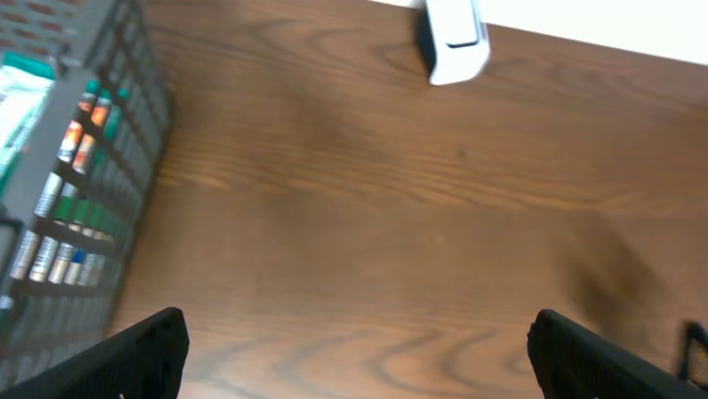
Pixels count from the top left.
Query: Please give distance of the surface at (200, 136) from the surface at (491, 378). (in centimetres) Just the number.
Result: 50.5
Query: Taking the surface at (663, 381) as the closer one, how much farther is the surface at (441, 189)? (in centimetres) Just the number.
Result: 48.3
Query: Give me the range from the camera to the surface at (491, 378). (in centimetres) Just the number.
Result: 47.9
Query: Please report the distance between the lens and the surface at (264, 143). (in centimetres) Just the number.
Result: 50.2
Query: Tell me how far into the scene the surface at (200, 136) sits, measured from the camera. (in centimetres) Just the number.
Result: 48.5
Query: What's the distance from my viewpoint to the surface at (477, 243)? (in centimetres) Just the number.
Result: 53.0
